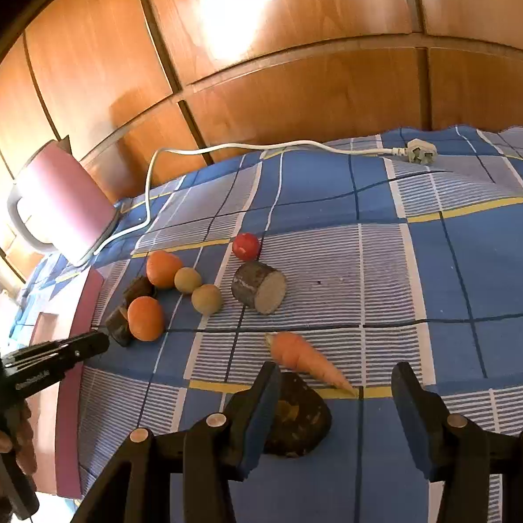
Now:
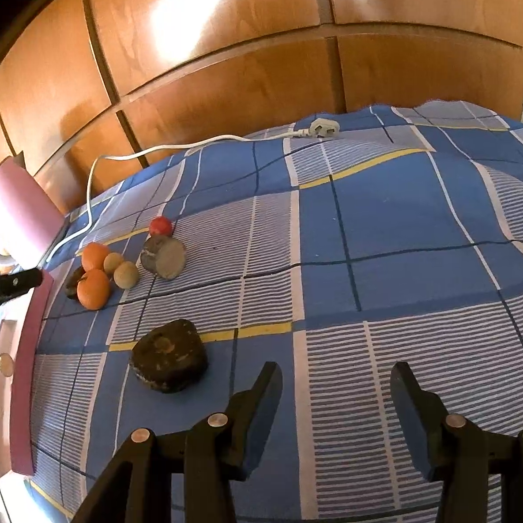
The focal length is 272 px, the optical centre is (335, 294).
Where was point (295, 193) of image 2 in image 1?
[405, 227]
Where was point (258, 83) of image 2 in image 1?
[342, 87]
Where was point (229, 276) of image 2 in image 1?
[344, 322]
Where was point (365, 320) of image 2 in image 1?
[491, 387]
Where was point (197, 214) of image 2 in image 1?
[287, 234]
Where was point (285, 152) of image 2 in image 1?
[389, 176]
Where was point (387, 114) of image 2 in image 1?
[476, 139]
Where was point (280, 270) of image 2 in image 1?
[403, 323]
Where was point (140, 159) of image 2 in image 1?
[204, 155]
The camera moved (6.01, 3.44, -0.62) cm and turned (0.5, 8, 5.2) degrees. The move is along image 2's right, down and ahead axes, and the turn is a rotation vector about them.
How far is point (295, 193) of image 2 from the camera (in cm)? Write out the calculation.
Same point in image 1: (405, 227)
Lens distortion: too large to triangulate
Estimated depth ≈ 24.0 cm
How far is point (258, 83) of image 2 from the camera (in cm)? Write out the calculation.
Same point in image 1: (342, 87)
Lens distortion: too large to triangulate
Estimated depth ≈ 31.8 cm
